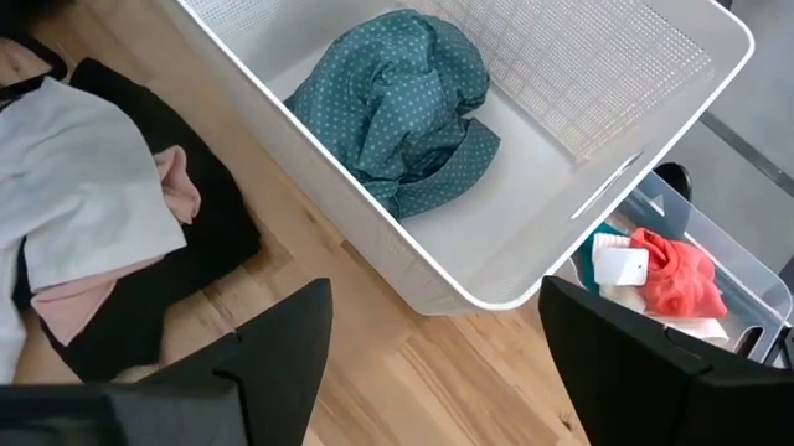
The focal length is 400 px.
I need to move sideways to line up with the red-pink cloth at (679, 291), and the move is 24.4 cm right.
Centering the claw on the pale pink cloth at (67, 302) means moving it 28.7 cm left and 12.0 cm down.
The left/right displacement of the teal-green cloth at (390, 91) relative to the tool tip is 2.4 cm left.
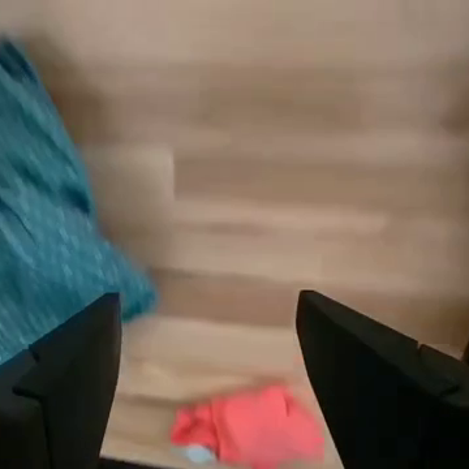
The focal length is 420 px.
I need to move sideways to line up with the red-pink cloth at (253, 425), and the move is 5.2 cm right.
